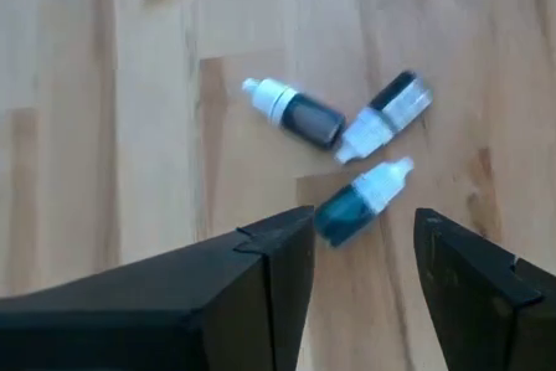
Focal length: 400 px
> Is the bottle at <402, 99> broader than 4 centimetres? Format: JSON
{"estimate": false}
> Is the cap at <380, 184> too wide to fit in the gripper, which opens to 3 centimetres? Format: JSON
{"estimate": false}
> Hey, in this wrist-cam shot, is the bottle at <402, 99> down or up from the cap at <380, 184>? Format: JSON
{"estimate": "up"}
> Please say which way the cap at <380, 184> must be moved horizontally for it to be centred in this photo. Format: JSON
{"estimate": "left"}
